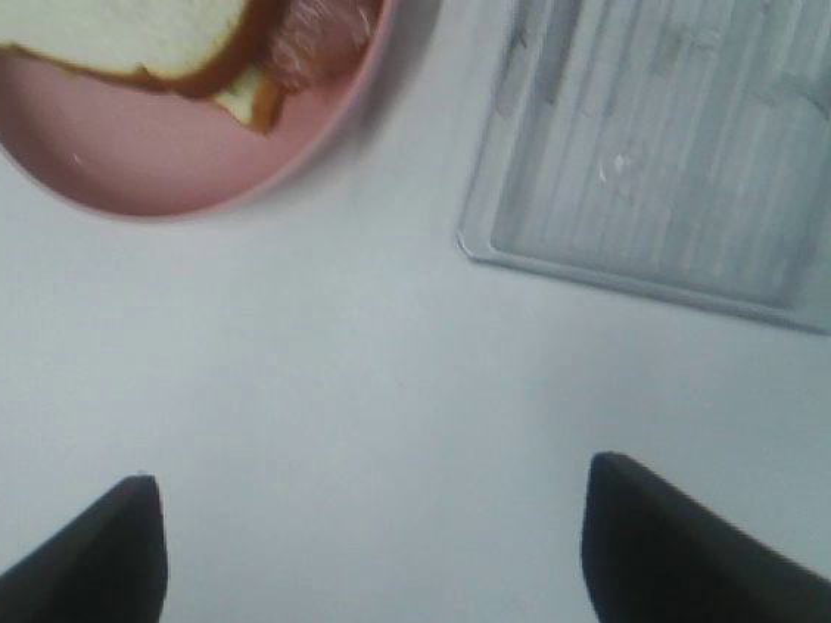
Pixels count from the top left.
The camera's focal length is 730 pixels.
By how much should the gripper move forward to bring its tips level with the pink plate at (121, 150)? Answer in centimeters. 24.8 centimeters from the fingertips.
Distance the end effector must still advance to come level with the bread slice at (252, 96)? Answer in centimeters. Approximately 21.3 centimeters.
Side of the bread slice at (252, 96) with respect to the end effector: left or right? Left, I think.
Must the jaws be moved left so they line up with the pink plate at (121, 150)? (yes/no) Yes
